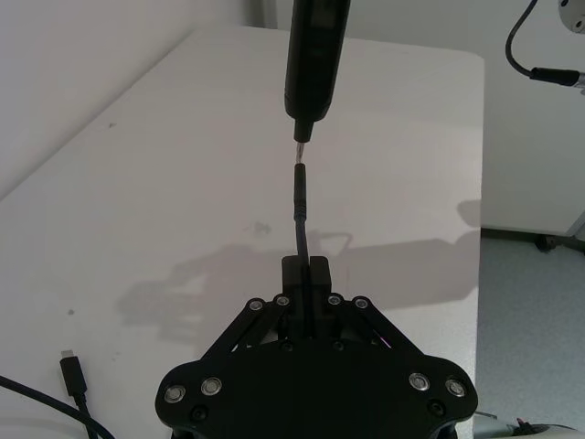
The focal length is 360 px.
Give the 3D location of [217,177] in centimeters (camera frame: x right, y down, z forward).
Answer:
(-9.4, -5.5, 45.4)

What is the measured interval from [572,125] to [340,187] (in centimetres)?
87.4

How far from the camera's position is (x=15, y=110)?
431mm

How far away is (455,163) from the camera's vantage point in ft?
1.54

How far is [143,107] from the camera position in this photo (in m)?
0.55

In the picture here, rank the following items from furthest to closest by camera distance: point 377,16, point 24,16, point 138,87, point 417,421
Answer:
point 377,16, point 138,87, point 24,16, point 417,421

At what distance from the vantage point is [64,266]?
14.53 inches

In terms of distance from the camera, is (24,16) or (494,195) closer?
(24,16)

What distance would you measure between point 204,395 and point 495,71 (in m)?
1.03

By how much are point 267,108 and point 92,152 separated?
25.4cm

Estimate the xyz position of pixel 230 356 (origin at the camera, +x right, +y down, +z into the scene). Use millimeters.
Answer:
(-20, 45, 118)

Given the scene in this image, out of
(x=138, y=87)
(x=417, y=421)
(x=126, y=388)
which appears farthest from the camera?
(x=138, y=87)

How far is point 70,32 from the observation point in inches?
18.53

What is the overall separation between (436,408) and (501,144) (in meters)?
1.11

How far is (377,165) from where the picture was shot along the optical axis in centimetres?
46.5

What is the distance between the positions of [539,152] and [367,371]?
3.795 feet

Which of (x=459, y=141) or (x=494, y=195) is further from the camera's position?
(x=494, y=195)

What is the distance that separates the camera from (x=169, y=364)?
311mm

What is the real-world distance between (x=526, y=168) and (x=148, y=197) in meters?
1.08

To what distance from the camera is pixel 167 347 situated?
1.047 ft

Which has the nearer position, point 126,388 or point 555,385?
point 126,388

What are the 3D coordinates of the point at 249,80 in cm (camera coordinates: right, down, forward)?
(-7.1, -23.6, 60.1)

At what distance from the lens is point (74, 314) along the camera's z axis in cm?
33.7
